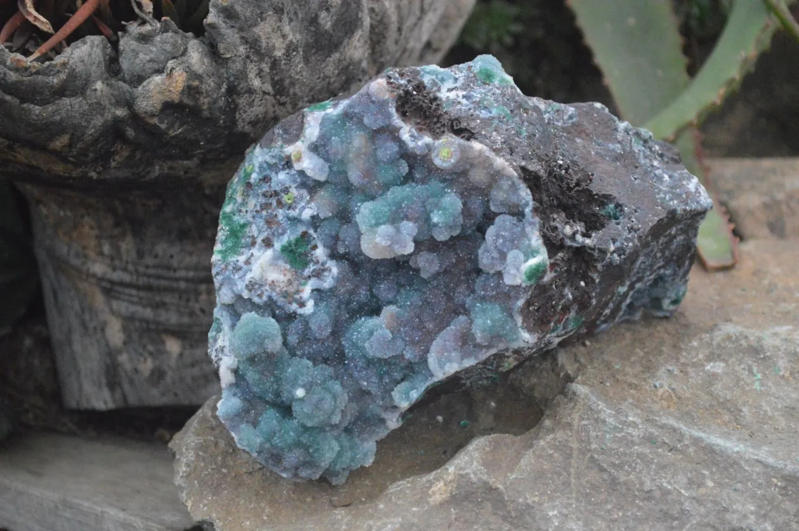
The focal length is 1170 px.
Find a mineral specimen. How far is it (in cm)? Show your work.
Location: (429, 251)
Edges: (213, 351), (669, 148)
Span in the image = sqrt((669 - 213)^2 + (351 - 148)^2) = 499 px
Real span: about 18.0 cm
Distance from the camera = focal length * real span / span in the image = 1170 * 18.0 / 499 = 42.2 cm
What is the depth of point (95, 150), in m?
0.447
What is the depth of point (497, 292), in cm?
40.9
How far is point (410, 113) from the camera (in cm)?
41.8
